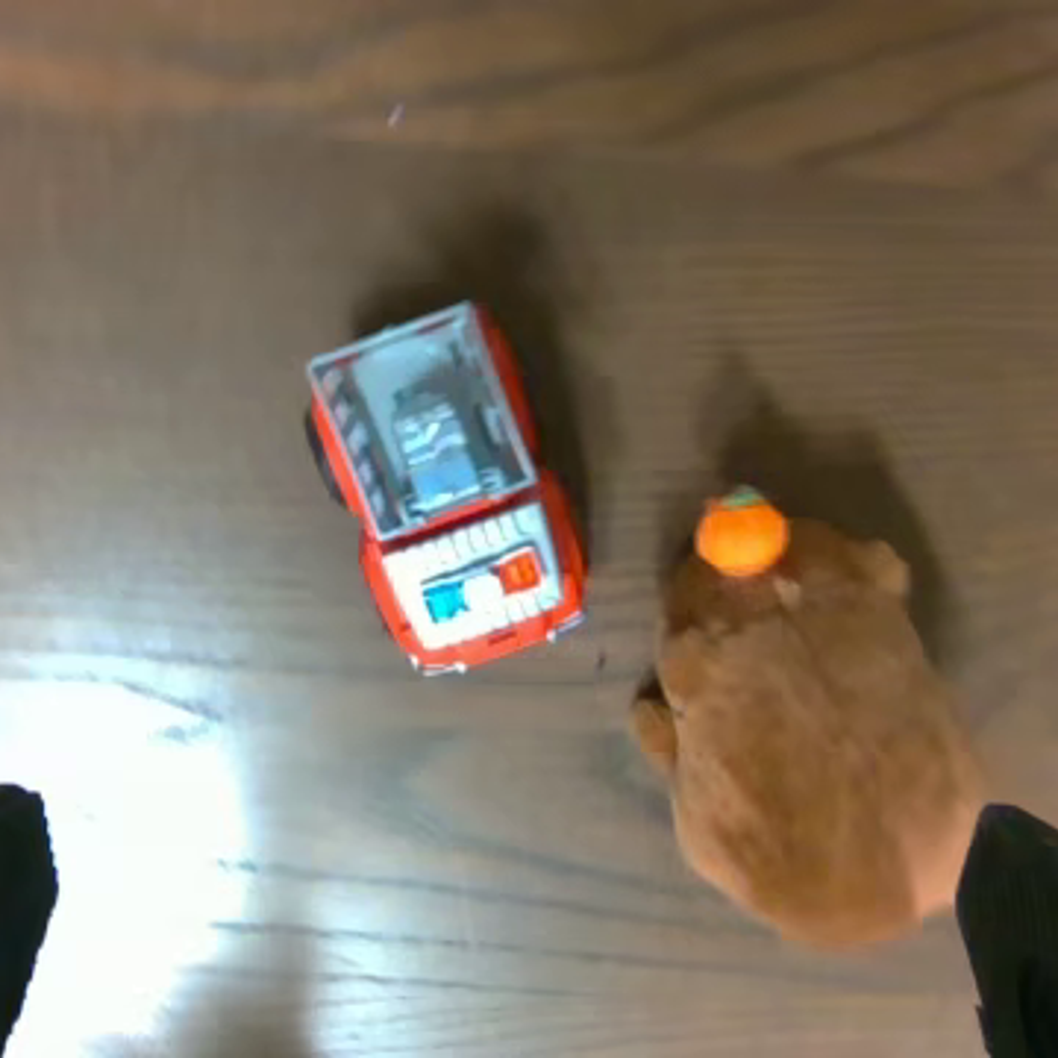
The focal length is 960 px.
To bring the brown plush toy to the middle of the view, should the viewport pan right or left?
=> Right
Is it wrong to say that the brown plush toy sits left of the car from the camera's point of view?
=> Yes
